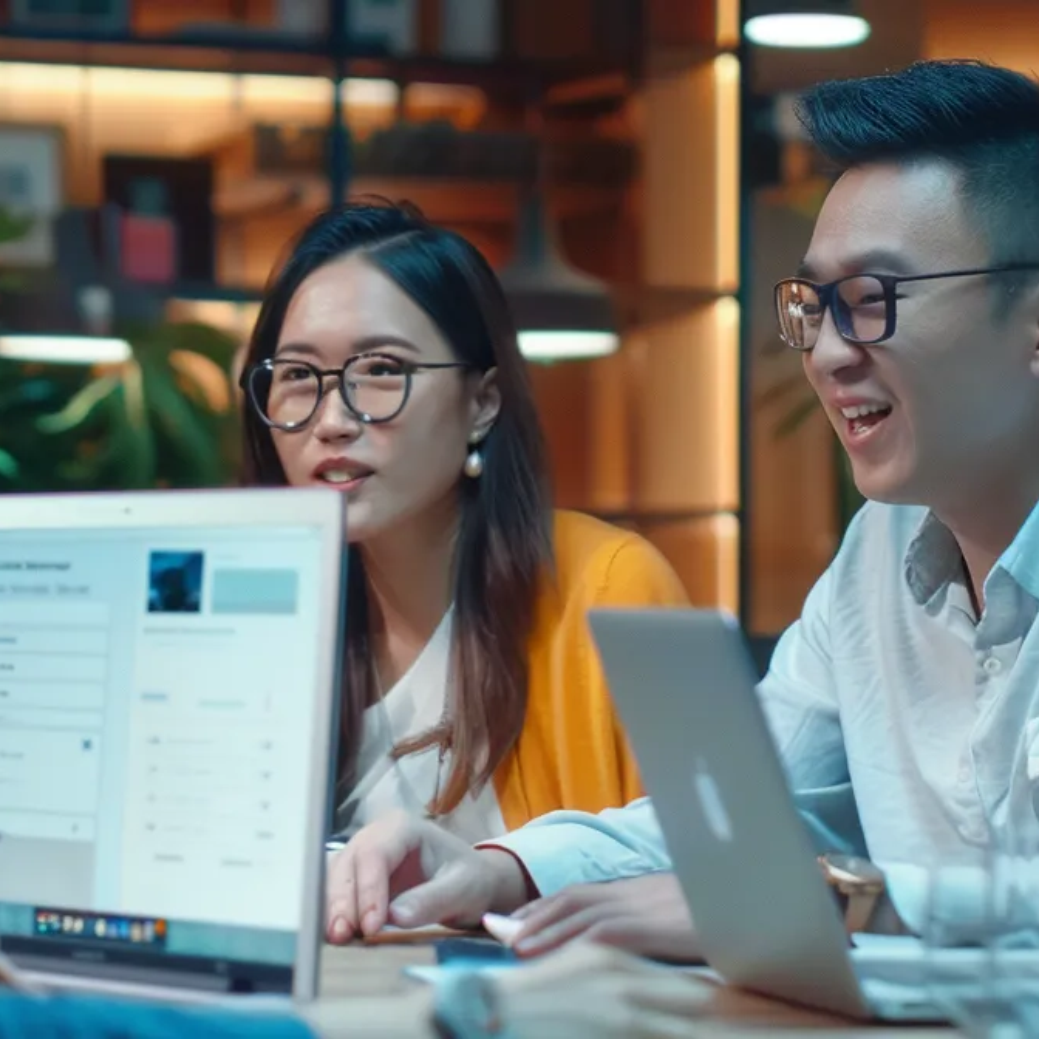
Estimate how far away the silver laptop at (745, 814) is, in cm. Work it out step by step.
Endpoints: (613, 608), (848, 1015)
True size: about 27.2 cm
Size in pixels = sqrt((848 - 613)^2 + (1015 - 608)^2) = 470 px
Focal length: about 2290 px
Distance = focal length * true size / size in pixels = 2290 * 27.2 / 470 = 132.5 cm
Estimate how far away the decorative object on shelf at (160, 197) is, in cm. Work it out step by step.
Endpoints: (179, 156), (179, 284)
True size: about 29.1 cm
Size in pixels = 284 - 156 = 128 px
Distance = focal length * true size / size in pixels = 2290 * 29.1 / 128 = 520.6 cm
